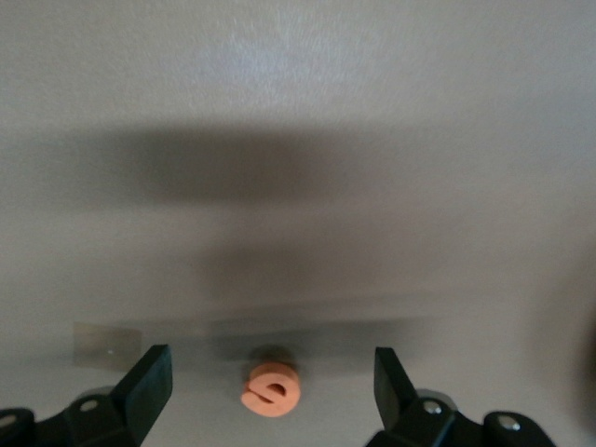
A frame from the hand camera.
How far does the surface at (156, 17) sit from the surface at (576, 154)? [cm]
17.4
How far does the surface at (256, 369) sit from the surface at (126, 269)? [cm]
7.4
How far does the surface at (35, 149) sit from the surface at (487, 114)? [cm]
17.6
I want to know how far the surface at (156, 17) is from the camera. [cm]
12.6
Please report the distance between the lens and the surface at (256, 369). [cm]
16.9
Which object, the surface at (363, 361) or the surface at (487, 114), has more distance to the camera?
surface at (363, 361)
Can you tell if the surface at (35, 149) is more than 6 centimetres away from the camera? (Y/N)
Y
